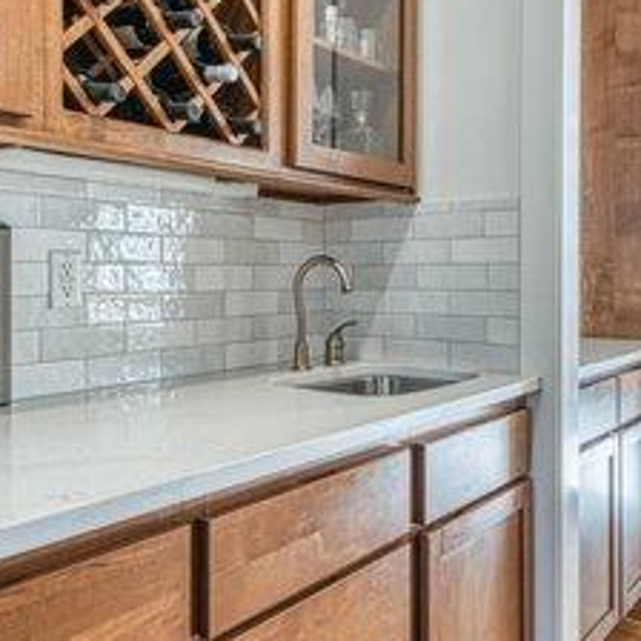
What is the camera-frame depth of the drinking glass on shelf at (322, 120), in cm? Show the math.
Edges: (325, 85), (324, 147)
Physical size parallel to the image plane ≈ 14.4 cm
Apparent size = √((325 − 324)² + (147 − 85)²) = 62 px
Focal length ≈ 770 px
Distance from the camera = focal length × physical size ÷ apparent size = 770 × 14.4 ÷ 62 = 178.8 cm
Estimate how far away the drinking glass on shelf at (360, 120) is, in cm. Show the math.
Edges: (359, 87), (357, 151)
Physical size parallel to the image plane ≈ 15.8 cm
Apparent size = √((359 − 357)² + (151 − 87)²) = 64 px
Distance from the camera = focal length × physical size ÷ apparent size = 770 × 15.8 ÷ 64 = 190.1 cm
